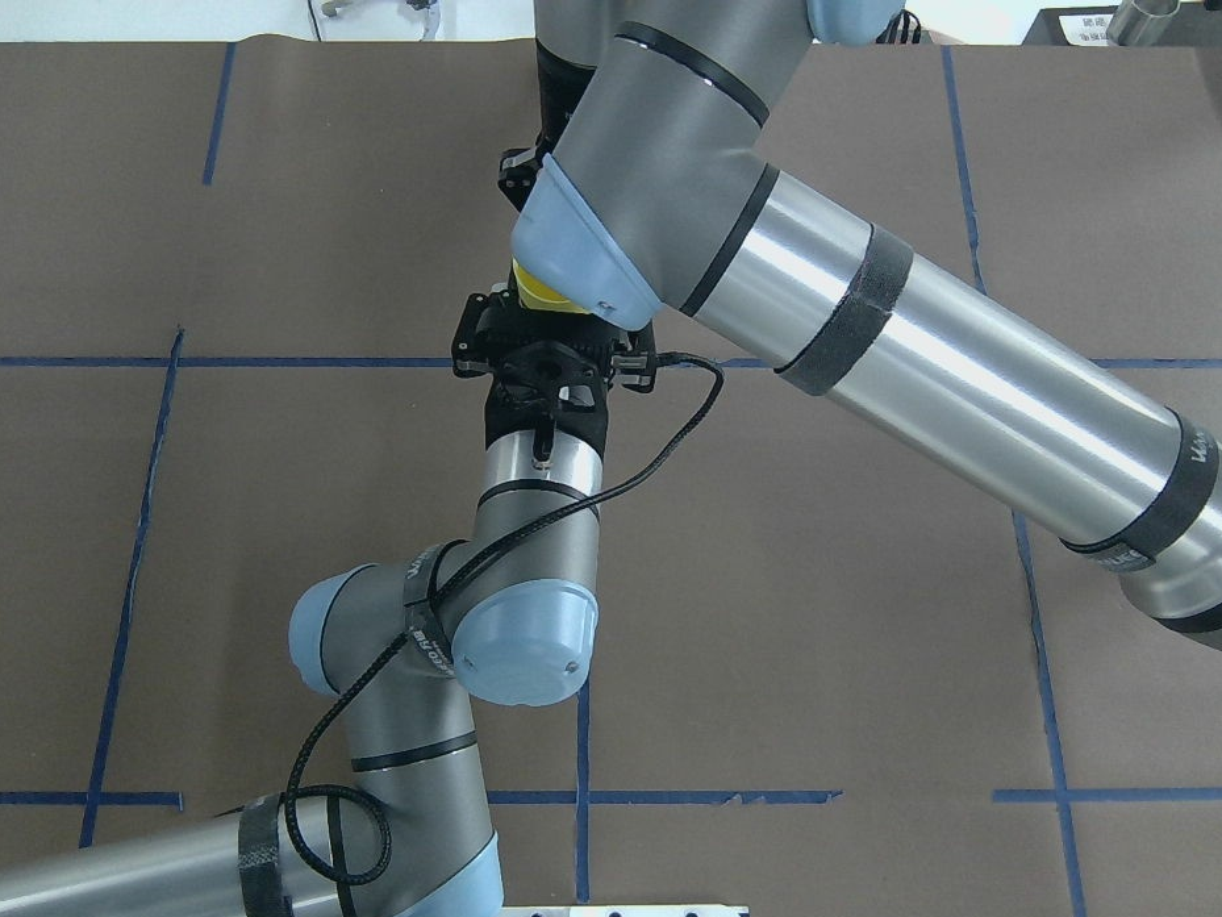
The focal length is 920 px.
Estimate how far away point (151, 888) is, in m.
0.489
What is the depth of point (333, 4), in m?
1.196
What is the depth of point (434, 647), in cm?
52.0
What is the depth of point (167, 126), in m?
0.990
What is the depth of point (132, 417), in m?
0.869
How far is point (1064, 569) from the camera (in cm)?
82.7
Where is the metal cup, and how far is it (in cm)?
(1137, 24), 107.7 cm
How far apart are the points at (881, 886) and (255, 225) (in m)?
0.852
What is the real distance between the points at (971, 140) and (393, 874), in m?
0.912
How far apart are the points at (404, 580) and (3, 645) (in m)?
0.487
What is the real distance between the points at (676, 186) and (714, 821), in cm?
55.0
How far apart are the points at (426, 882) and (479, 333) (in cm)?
34.6
